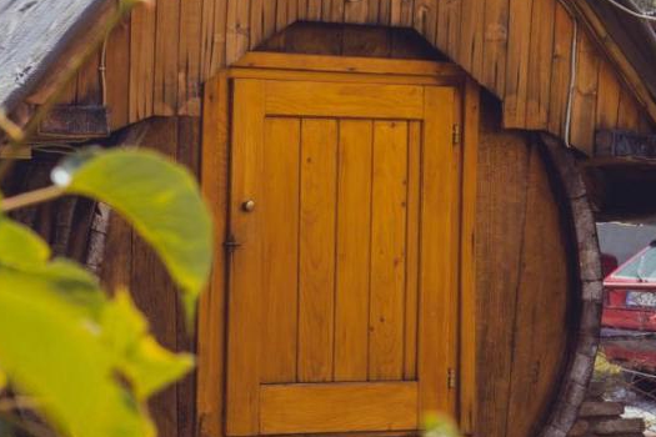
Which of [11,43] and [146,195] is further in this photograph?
[11,43]

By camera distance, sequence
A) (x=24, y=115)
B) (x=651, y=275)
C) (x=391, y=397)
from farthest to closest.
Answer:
(x=651, y=275)
(x=391, y=397)
(x=24, y=115)

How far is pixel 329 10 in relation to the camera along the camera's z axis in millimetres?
6165

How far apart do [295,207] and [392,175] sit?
1.38 feet

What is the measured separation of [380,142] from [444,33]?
471 millimetres

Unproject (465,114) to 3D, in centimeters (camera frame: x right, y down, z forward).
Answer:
(52, -39, 650)

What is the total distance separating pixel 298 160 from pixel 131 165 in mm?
5406

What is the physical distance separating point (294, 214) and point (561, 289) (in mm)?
1197

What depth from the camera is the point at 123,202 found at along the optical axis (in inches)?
32.1

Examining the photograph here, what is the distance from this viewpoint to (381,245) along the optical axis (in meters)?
6.33

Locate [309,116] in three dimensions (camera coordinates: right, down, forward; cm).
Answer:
(-7, -37, 626)

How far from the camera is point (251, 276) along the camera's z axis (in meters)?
6.09

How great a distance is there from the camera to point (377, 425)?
6312 millimetres

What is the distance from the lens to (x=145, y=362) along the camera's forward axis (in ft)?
2.81

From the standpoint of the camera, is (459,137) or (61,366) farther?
(459,137)

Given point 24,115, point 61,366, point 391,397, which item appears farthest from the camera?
point 391,397

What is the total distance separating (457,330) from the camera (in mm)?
6499

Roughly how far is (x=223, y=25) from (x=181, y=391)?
1.29 m

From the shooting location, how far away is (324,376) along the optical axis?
625 cm

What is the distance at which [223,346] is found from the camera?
607 cm

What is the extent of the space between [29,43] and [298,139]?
3.58ft

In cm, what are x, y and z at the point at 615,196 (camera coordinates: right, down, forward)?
(127, -10, 764)

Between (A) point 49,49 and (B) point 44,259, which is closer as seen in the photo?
(B) point 44,259
